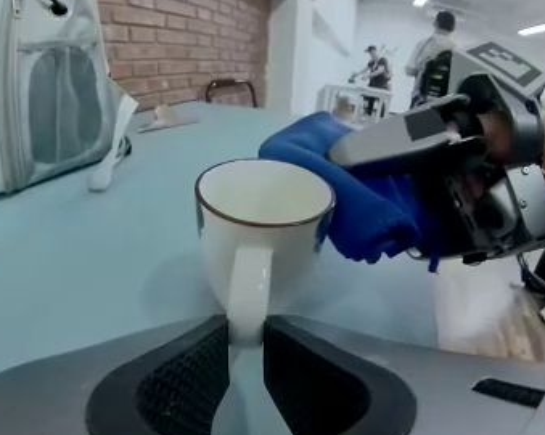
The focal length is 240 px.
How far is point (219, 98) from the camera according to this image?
1.145 meters

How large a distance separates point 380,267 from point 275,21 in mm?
1837

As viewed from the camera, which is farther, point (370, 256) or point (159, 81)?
point (159, 81)

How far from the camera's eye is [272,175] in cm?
14.6

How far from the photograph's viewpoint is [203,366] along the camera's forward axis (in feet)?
0.266

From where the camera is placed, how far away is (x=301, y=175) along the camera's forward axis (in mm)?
145

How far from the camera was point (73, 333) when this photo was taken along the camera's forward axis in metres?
0.129

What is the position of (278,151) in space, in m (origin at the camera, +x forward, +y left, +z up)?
(0.169, -0.005, 0.047)

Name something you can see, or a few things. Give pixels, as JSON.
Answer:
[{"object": "mug", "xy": [264, 227]}]

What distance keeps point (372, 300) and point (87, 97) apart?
43.2 centimetres

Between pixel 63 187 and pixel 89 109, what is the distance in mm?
122

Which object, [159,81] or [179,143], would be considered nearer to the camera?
[179,143]

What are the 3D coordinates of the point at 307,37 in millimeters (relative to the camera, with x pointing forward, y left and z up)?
(1608, -307, 1387)

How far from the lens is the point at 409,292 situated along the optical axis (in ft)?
0.665

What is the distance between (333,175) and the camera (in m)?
0.148

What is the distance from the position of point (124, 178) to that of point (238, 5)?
1.313 metres

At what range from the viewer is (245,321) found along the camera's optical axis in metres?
0.101
